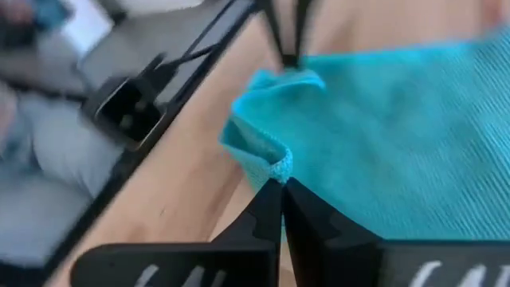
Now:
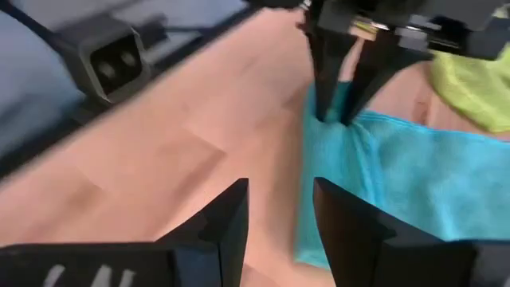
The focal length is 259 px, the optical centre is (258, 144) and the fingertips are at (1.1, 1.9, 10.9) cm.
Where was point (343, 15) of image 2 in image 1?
out of view
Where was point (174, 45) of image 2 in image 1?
[189, 74]
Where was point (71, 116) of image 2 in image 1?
[120, 171]
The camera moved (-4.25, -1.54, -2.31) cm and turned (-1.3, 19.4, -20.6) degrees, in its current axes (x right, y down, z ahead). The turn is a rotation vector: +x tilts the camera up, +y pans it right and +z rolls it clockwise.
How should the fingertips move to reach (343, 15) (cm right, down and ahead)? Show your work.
In image 1: out of view, so can't triangulate
Estimated depth ~ 13.1 cm
Right of the camera = (x - centre x) * depth / focal length = (343 - 258) * 13.1 / 259 = 4.3 cm
Down from the camera = (y - centre y) * depth / focal length = (15 - 144) * 13.1 / 259 = -6.5 cm
Offset = (right, down, depth) - fingertips = (4.3, -6.5, 13.1) - (1.1, 1.9, 10.9) = (3.2, -8.4, 2.2) cm
Between the fingers? no
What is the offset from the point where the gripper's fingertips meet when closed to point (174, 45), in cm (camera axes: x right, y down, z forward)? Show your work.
In image 1: (189, 74)
Lens distortion: small
Without the rotation = (189, 74) rotated by (1.3, -19.4, 20.6) degrees = (120, 17)
Parallax in x = 120 - 174 = -54 px
Pixels from centre = 120 - 258 = -138 px
Depth = (focal length * move right - pixels from centre * move ahead) / parallax = (259 * (-4.25) - (-138) * (-2.31)) / (-54) = (-1100.75 - 318.78) / (-54) = -1419.53 / (-54) = 26.3 cm
Right of the camera ~ -8.5 cm
Down from the camera ~ -10.2 cm
Offset = (right, down, depth) - fingertips = (-8.5, -10.2, 26.3) - (1.1, 1.9, 10.9) = (-9.6, -12.1, 15.4) cm
Between the fingers? no
